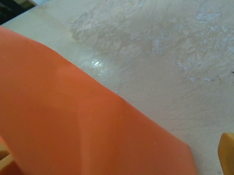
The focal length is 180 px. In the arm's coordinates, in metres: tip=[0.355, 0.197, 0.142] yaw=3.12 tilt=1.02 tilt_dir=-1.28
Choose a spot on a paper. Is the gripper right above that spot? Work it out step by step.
Paper: at (58, 123)
Spot straight below the gripper: (185, 153)
Gap right in the picture ≈ -0.011 m
Gap up in the picture ≈ 0.002 m
Picture right, in the arm's axes = (cos(yaw), sin(yaw)) = (cos(3.12), sin(3.12)) = (-1.000, 0.022)
Picture up, in the arm's axes = (-sin(yaw), cos(yaw)) = (-0.022, -1.000)
Move = gap right × picture right + gap up × picture up = -0.011 × (-1.000, 0.022) + 0.002 × (-0.022, -1.000) = (0.011, -0.002) m
New position = tip + move = (0.355, 0.197) + (0.011, -0.002) = (0.366, 0.195) m
Length of the move = √(0.011² + (-0.002)²) = 0.011 m
Lined up (within 0.02 m)? 0.011 < 0.02, so yes
